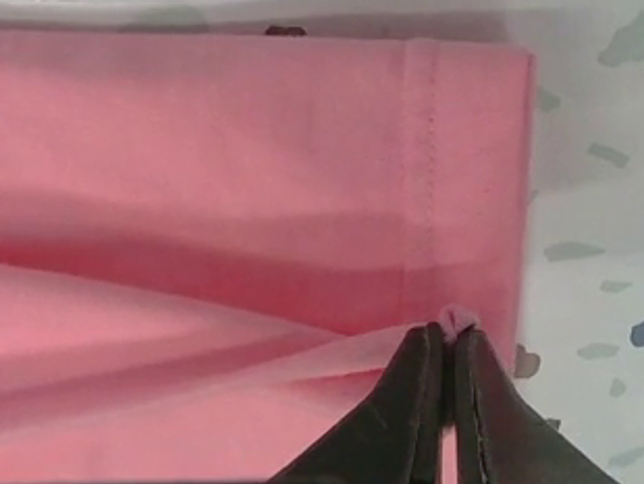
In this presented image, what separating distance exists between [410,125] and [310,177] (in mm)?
25

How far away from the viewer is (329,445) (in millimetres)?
90

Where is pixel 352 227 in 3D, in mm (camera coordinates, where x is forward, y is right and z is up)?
(187, 7, 3)

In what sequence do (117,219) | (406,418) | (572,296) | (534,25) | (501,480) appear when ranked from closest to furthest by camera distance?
(501,480)
(406,418)
(534,25)
(117,219)
(572,296)

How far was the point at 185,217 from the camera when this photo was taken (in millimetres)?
191

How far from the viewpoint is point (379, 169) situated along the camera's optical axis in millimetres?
179

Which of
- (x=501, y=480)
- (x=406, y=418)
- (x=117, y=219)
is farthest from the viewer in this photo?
(x=117, y=219)

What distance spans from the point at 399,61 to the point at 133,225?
0.071 meters

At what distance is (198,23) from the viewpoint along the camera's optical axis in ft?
0.557

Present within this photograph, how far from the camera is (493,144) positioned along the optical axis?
17.2 cm

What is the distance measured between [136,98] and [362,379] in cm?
8.6

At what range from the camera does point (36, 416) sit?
0.225 m

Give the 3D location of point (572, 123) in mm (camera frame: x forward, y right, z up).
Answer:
(179, 56, 27)

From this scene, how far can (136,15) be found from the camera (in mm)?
170

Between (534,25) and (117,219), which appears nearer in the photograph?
(534,25)

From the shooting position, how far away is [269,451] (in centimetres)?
22.5

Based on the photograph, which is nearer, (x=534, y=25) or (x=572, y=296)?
(x=534, y=25)

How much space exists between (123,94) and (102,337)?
63 millimetres

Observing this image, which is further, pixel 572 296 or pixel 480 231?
pixel 572 296

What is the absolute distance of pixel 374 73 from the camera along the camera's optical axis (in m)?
0.169

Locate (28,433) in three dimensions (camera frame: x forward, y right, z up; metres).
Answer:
(0.229, -0.076, -0.050)

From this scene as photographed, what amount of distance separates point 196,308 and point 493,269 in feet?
0.234
